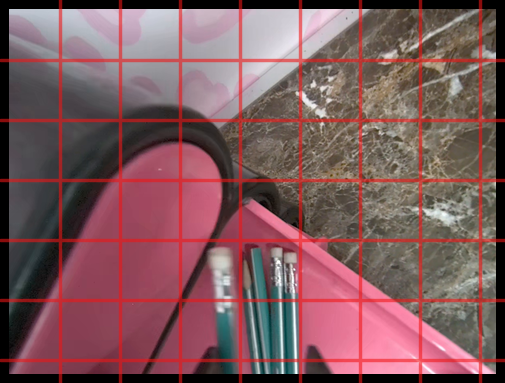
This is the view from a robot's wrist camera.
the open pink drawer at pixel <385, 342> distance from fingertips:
6.7 cm.
